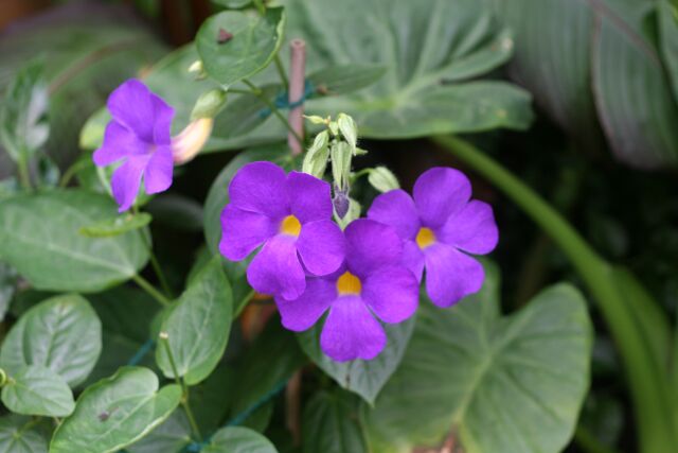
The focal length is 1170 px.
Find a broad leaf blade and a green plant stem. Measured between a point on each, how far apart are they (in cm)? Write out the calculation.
Broad leaf blade: pixel (198, 326), depth ≈ 46.3 cm
Green plant stem: pixel (181, 385), depth ≈ 45.4 cm
Offset in the image plane ≈ 2.3 cm
Depth offset = 46.3 − 45.4 = 0.9 cm
Straight-line distance = √(offset in the image plane² + depth offset²) = √(2.3² + 0.9²) = 2.5 cm
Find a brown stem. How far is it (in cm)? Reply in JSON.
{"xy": [297, 93], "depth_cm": 49.4}
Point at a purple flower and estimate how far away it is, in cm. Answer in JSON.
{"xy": [357, 295], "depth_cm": 43.5}
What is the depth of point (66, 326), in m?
0.48
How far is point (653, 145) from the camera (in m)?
0.66
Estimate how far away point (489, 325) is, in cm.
59.1
